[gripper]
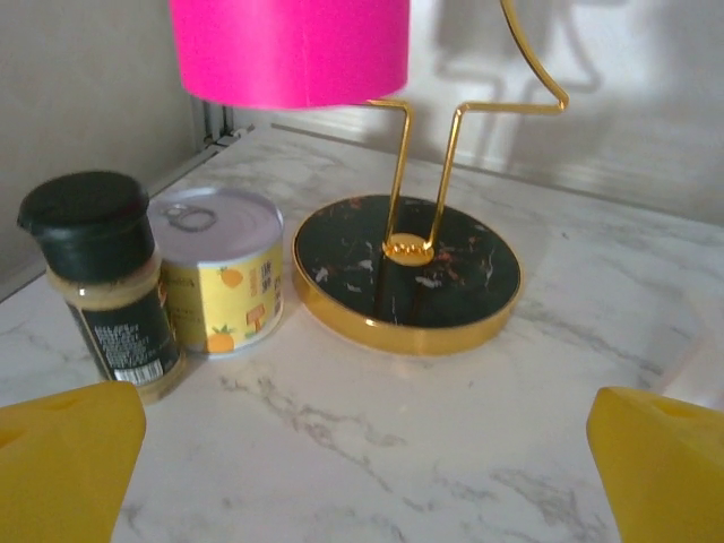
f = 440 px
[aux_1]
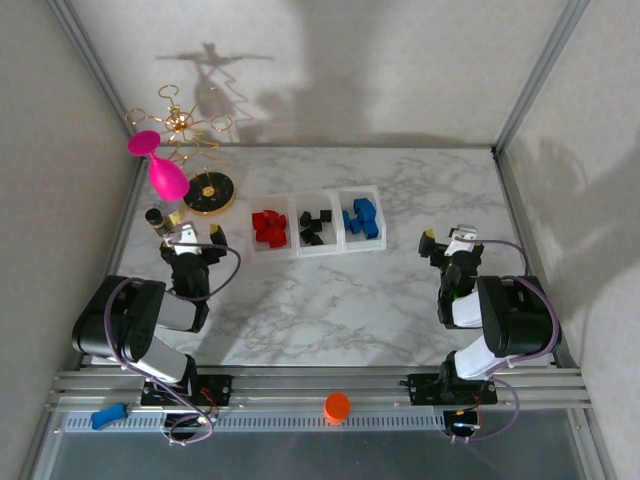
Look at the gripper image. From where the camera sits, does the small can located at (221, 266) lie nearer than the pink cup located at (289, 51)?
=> no
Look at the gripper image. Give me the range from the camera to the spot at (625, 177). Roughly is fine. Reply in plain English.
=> The distance between the lens and the spot at (625, 177) is 0.44 m.
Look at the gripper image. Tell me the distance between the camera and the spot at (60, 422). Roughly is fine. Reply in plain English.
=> The distance from the camera to the spot at (60, 422) comes out to 0.07 m.
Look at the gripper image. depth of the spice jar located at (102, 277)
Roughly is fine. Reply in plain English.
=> The distance between the lens and the spice jar located at (102, 277) is 0.16 m.
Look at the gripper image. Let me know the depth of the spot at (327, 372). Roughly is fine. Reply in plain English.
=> The range from the camera to the spot at (327, 372) is 0.24 m.
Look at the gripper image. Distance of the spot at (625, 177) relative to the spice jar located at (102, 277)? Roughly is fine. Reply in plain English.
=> Straight-line distance, the spice jar located at (102, 277) to the spot at (625, 177): 0.47 m.
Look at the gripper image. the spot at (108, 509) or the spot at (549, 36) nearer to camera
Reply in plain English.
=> Measured from the camera, the closer of the spot at (108, 509) and the spot at (549, 36) is the spot at (108, 509).
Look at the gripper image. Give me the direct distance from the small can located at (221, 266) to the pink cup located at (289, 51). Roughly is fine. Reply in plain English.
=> The Euclidean distance from the small can located at (221, 266) to the pink cup located at (289, 51) measures 0.11 m.
